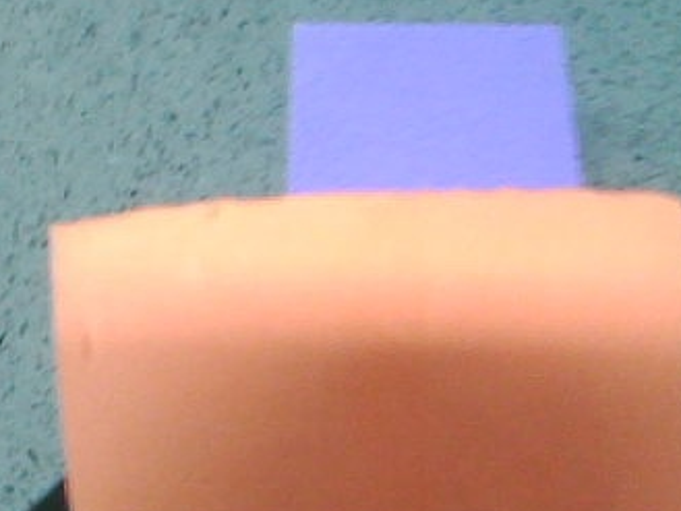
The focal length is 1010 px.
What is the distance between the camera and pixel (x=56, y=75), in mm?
roughly 297 millimeters
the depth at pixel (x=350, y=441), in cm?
roughly 8.5 centimeters
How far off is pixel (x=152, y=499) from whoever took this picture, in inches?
roughly 3.4 inches
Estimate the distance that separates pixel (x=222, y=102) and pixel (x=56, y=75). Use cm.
roughly 4.9 centimeters
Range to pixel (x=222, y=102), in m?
roughly 0.291 meters
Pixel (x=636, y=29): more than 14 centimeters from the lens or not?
yes
